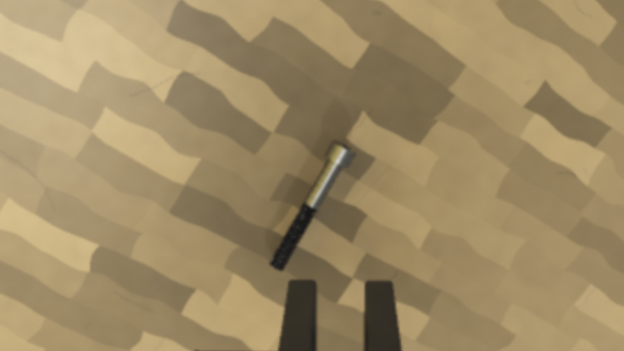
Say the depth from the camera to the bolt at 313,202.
20 centimeters
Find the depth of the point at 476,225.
22 centimeters
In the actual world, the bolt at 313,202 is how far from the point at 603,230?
10 centimeters
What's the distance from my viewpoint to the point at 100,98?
19 centimeters
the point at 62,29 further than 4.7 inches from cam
yes
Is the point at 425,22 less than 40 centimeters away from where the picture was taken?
yes
